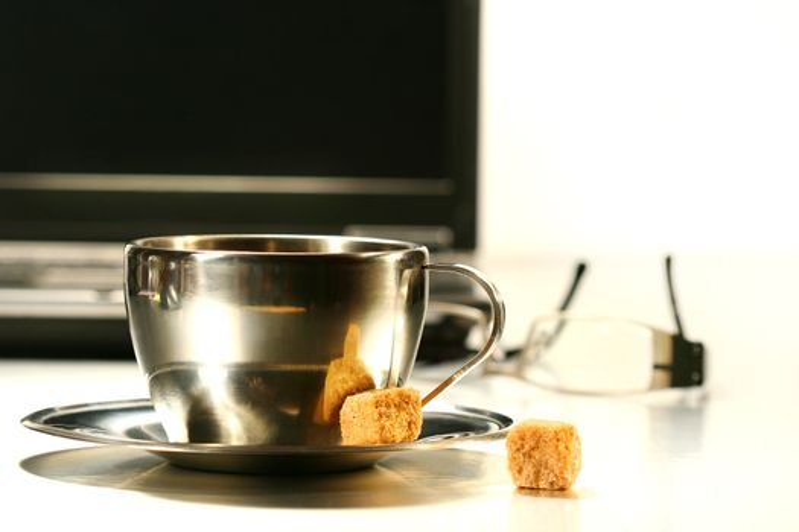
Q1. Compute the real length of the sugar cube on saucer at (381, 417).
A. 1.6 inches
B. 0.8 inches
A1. B. 0.8 inches

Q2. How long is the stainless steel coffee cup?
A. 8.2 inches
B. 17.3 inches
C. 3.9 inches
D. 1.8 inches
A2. C. 3.9 inches

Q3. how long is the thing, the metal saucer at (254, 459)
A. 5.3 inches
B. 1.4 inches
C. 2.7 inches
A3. A. 5.3 inches

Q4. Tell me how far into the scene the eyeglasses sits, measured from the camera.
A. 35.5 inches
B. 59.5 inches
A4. A. 35.5 inches

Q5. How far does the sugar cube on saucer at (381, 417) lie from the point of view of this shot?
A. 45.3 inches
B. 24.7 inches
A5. B. 24.7 inches

